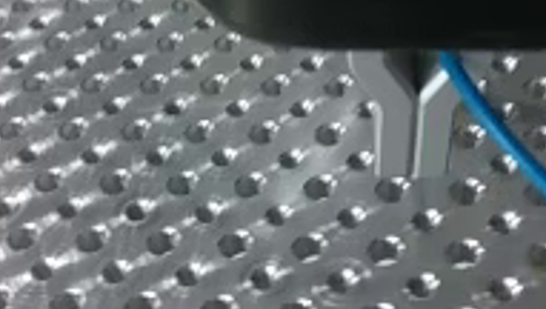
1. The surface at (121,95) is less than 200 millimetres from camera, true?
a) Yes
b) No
b
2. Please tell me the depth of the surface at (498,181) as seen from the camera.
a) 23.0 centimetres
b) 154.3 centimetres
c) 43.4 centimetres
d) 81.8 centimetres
a
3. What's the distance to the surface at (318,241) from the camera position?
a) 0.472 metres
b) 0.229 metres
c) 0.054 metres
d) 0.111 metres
b
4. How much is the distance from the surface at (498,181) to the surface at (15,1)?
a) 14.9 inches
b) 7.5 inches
b
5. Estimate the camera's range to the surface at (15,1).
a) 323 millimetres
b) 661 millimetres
a
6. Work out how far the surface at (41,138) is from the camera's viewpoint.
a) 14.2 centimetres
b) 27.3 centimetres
b
